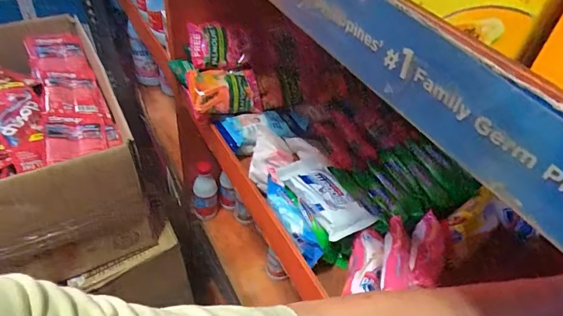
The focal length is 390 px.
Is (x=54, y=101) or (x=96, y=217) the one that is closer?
(x=96, y=217)

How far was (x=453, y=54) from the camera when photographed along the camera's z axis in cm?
16.8

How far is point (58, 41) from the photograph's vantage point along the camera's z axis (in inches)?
26.90

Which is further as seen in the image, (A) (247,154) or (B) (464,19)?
(A) (247,154)

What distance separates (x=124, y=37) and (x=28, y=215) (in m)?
0.67

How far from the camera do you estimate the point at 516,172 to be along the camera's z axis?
159 millimetres

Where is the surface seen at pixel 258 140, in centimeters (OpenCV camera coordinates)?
(-3.0, -2.3, 51.0)

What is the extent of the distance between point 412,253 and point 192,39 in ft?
1.21

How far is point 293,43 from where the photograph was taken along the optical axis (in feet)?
1.62

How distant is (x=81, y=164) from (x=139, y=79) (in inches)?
27.86

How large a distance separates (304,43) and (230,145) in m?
0.16

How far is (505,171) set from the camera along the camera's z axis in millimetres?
163

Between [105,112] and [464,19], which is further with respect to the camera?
[105,112]

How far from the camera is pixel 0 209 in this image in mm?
426

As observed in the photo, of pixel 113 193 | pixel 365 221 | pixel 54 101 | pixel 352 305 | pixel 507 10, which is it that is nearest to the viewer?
pixel 507 10

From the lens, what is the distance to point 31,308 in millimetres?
180

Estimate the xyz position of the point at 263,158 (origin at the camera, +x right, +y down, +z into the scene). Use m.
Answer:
(-0.023, 0.000, 0.494)

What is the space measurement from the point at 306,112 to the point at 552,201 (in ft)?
1.35

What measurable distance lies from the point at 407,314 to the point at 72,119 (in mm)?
512

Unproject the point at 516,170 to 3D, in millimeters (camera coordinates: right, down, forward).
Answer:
(95, 5, 159)

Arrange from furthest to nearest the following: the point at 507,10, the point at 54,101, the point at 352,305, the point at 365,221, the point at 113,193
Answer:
1. the point at 54,101
2. the point at 113,193
3. the point at 365,221
4. the point at 352,305
5. the point at 507,10

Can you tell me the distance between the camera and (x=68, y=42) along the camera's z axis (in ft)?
2.26

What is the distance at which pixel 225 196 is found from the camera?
760 millimetres
